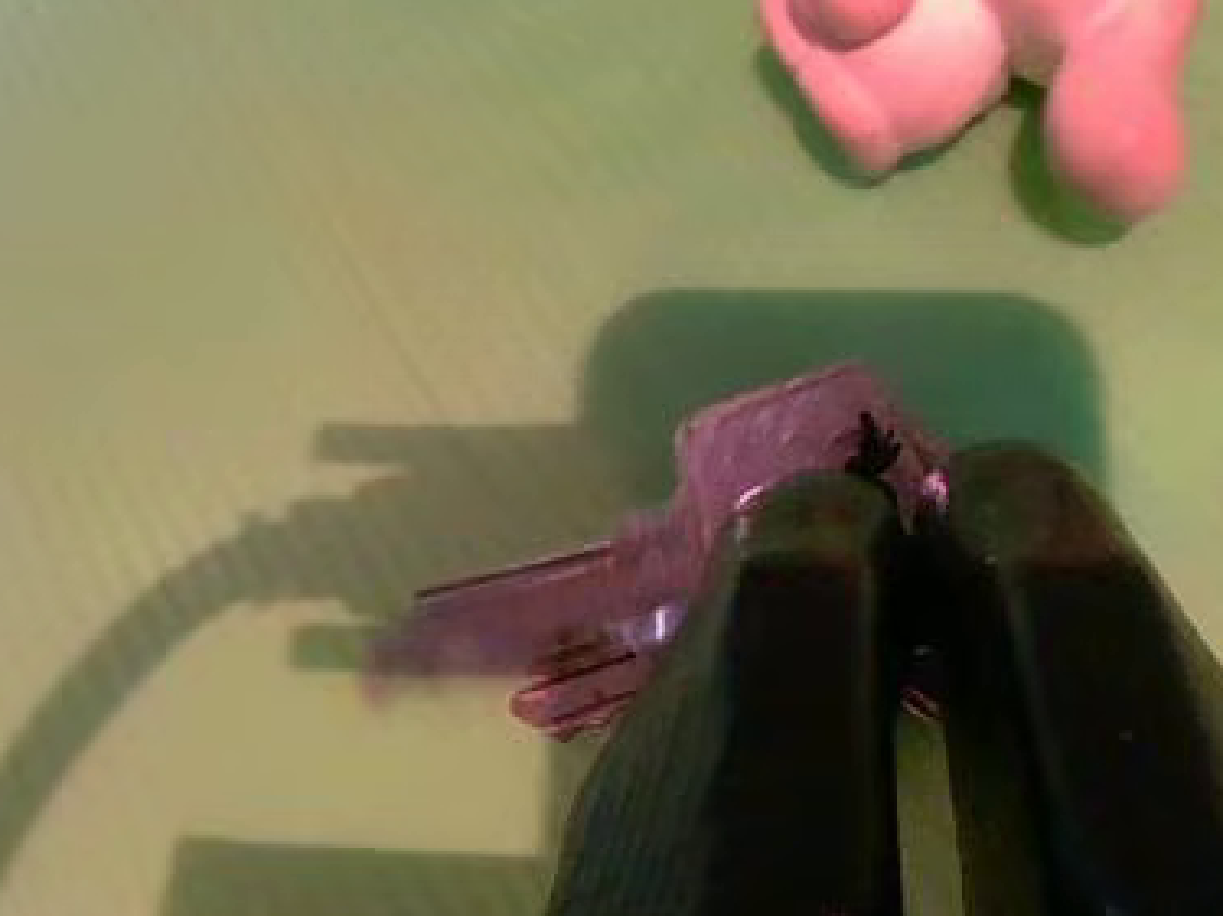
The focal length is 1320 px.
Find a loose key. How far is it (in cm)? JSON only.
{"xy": [604, 578], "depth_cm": 11.5}
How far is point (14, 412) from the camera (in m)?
0.127
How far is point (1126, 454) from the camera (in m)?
0.115
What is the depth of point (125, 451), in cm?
12.4
